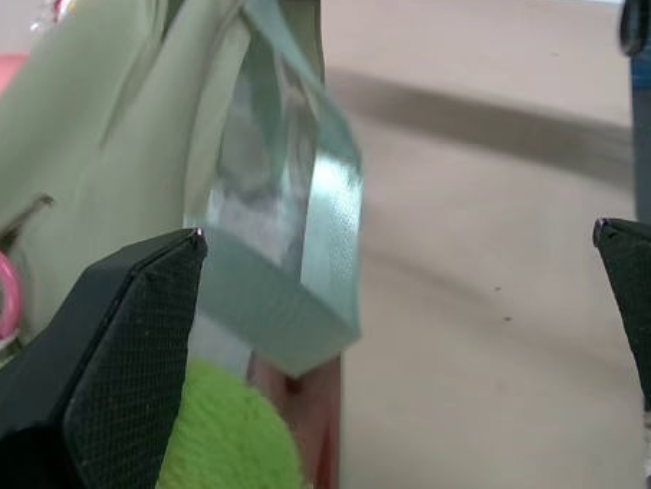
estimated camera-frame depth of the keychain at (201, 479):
88 mm
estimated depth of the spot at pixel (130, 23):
195 mm
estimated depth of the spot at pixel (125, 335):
71 mm
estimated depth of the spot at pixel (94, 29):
191 mm
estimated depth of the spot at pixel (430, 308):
297 mm
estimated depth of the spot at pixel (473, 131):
400 mm
